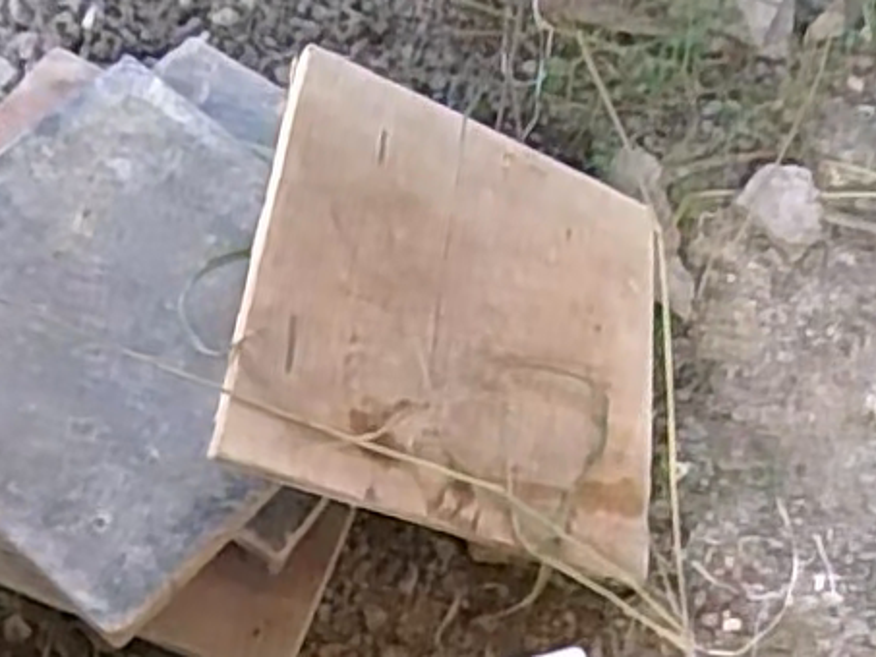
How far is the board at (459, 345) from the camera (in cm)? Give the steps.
Edges: (248, 260), (653, 365)
Actual size ≈ 23.0 cm
Size in the image = √((653 − 248)² + (365 − 260)²) = 418 px
Focal length ≈ 1190 px
Distance = focal length × actual size ÷ size in the image = 1190 × 23.0 ÷ 418 = 65.5 cm
